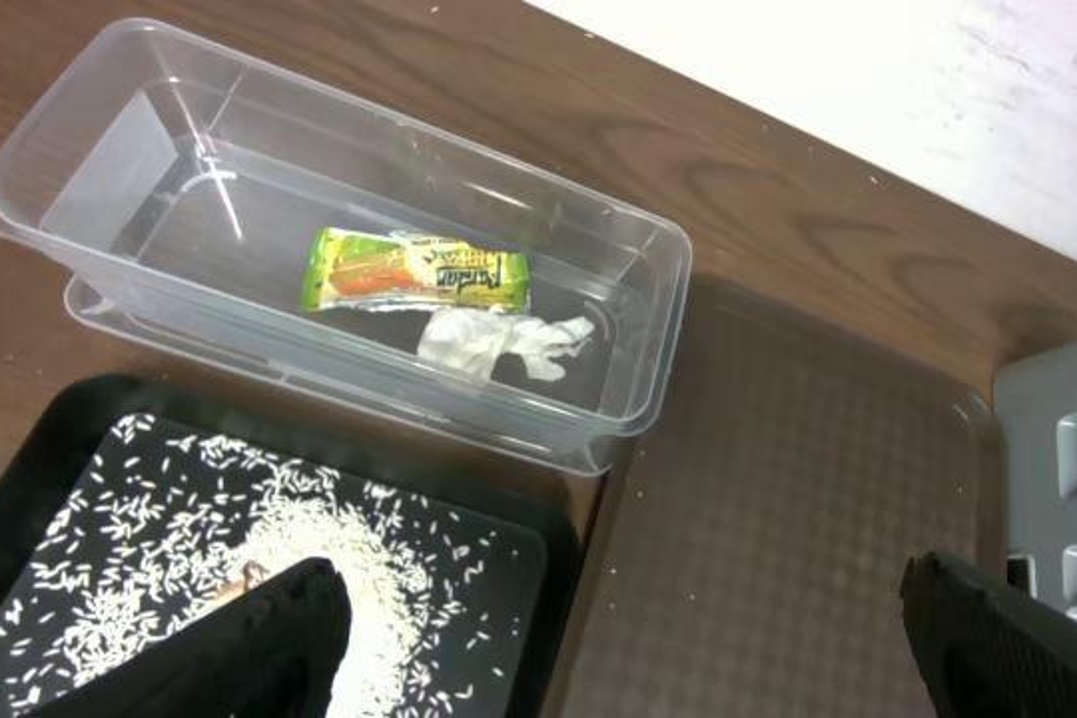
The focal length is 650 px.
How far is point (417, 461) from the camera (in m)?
0.383
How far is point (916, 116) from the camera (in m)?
0.547
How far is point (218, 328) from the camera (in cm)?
34.6
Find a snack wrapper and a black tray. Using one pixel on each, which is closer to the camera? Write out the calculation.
Snack wrapper: at (405, 270), depth ≈ 40.9 cm
Black tray: at (100, 399), depth ≈ 34.4 cm
Comparison: 34.4 < 40.9
Closer: black tray
